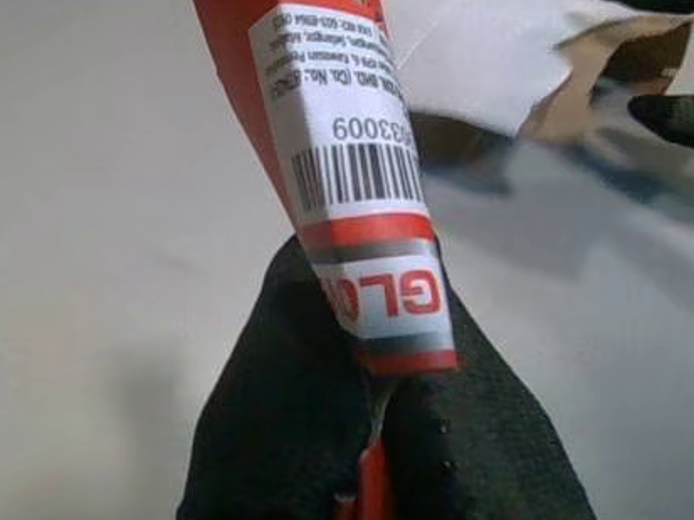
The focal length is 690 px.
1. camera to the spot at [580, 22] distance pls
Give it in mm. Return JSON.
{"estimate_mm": 324}
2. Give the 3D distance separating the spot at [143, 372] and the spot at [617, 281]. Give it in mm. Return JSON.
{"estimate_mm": 186}
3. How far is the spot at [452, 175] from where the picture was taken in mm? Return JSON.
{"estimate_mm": 335}
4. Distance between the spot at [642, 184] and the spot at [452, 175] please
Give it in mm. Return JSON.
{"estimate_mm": 90}
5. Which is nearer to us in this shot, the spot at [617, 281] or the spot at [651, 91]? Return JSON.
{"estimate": "spot at [617, 281]"}
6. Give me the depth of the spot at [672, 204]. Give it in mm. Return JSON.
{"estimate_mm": 328}
